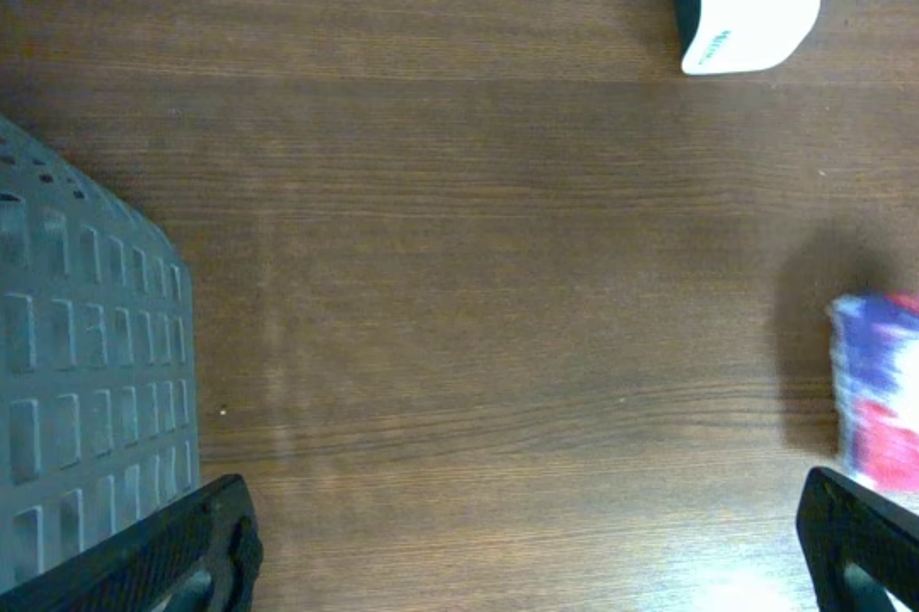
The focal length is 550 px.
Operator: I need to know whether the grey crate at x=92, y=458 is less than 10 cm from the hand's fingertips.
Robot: nope
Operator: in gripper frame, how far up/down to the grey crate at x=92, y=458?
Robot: down: 8.5 cm
